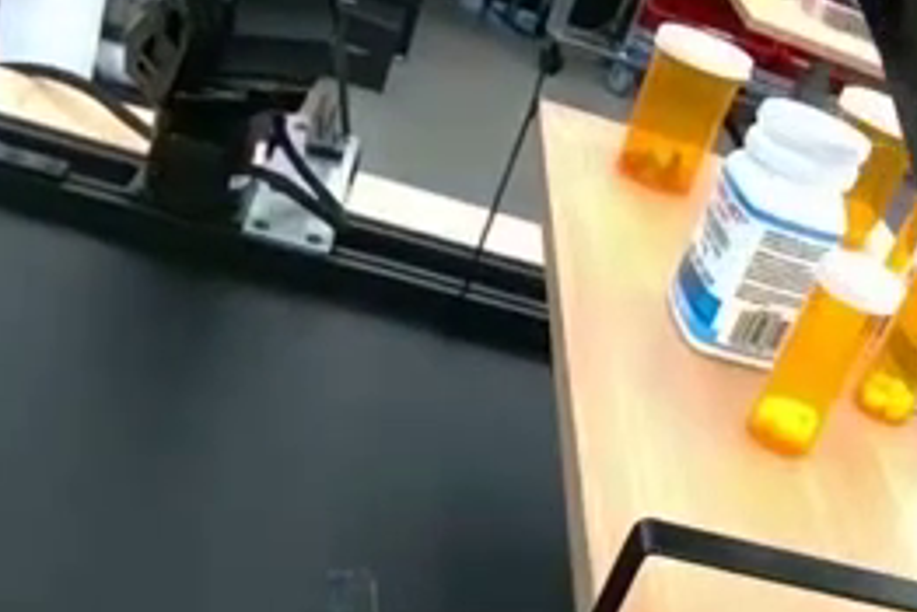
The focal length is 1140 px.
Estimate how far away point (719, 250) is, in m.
0.39
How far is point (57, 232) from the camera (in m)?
0.59
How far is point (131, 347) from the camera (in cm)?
53.9
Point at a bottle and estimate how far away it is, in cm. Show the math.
Location: (771, 225)
Edge pixels: (708, 352), (828, 112)
Size in pixels = √((828 − 708)² + (352 − 112)²) = 268 px
Real size ≈ 9.0 cm
Distance = focal length × real size ÷ size in pixels = 1140 × 9.0 ÷ 268 = 38.3 cm
